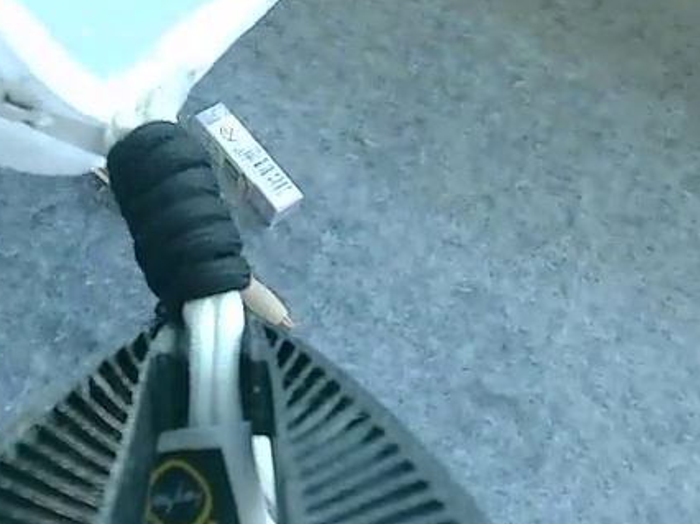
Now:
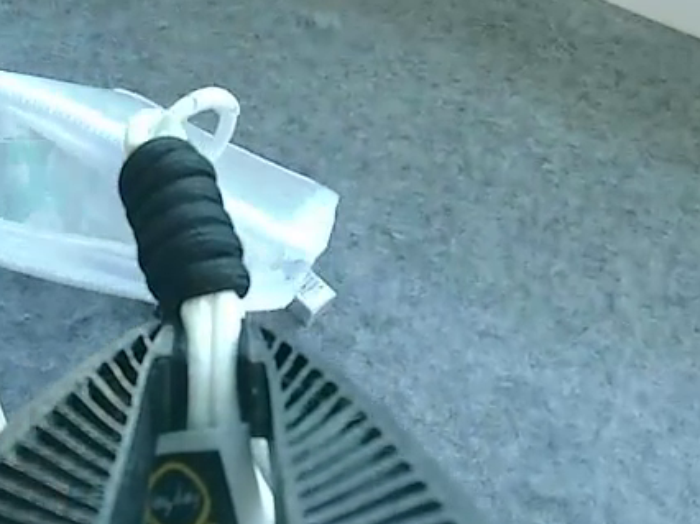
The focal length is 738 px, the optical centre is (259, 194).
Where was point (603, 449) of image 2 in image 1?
[554, 354]
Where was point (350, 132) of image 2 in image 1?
[328, 39]
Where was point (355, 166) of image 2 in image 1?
[331, 74]
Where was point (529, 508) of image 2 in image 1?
[480, 405]
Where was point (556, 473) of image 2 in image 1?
[507, 374]
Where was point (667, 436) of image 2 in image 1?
[614, 344]
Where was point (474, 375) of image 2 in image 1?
[435, 280]
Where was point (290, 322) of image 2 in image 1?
[254, 220]
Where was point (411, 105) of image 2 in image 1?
[389, 17]
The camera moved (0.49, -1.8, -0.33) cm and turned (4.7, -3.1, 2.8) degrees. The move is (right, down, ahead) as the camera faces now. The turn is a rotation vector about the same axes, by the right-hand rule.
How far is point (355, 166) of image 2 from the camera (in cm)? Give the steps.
In image 1: (331, 74)
Lens distortion: small
With the camera's turn undone = (331, 74) rotated by (-4.7, 3.1, -2.8) degrees = (366, 131)
Disparity in y = 131 - 166 = -35 px
Pixels from centre = 131 - 194 = -63 px
Depth = (focal length × move down - pixels from centre × move ahead) / disparity = (738 × (-1.8) - (-63) × (-0.33)) / (-35) = (-1328.4 - 20.79) / (-35) = -1349.19 / (-35) = 38.5 cm
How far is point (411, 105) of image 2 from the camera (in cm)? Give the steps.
In image 1: (389, 17)
Lens distortion: small
With the camera's turn undone = (389, 17) rotated by (-4.7, 3.1, -2.8) degrees = (421, 71)
Disparity in y = 71 - 105 = -34 px
Pixels from centre = 71 - 194 = -123 px
Depth = (focal length × move down - pixels from centre × move ahead) / disparity = (738 × (-1.8) - (-123) × (-0.33)) / (-34) = (-1328.4 - 40.59) / (-34) = -1368.99 / (-34) = 40.3 cm
